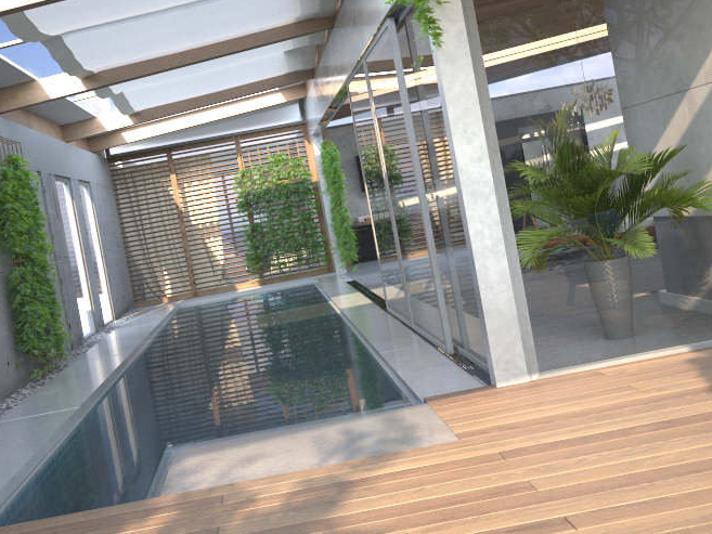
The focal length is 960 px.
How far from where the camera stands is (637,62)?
620cm

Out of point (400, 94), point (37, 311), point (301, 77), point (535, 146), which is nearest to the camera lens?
point (535, 146)

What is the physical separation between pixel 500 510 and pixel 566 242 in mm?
2672

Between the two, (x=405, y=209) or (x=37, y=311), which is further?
(x=37, y=311)

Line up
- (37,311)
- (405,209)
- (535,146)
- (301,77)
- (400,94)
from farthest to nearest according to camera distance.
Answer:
(301,77)
(37,311)
(405,209)
(400,94)
(535,146)

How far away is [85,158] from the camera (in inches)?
645

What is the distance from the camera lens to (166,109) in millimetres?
15370

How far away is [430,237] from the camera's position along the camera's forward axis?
303 inches

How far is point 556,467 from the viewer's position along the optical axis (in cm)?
435

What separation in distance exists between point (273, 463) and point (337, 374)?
2883 mm

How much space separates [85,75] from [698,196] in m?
7.38

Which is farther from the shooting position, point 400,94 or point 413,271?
point 413,271

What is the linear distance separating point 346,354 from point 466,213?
10.8 ft

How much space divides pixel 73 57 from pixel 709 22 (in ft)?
21.0

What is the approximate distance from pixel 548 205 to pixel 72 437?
13.1 ft

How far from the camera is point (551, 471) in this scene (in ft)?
14.1

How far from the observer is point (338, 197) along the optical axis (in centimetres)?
1723

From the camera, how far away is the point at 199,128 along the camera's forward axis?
19.2 m

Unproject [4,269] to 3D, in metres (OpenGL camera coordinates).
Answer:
(-3.79, -0.03, -10.17)

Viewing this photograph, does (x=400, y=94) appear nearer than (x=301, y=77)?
Yes

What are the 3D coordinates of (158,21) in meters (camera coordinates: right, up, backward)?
(-2.01, 2.51, -9.59)

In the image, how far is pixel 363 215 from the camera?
21.3m

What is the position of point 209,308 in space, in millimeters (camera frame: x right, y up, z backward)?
(-2577, -725, -16835)
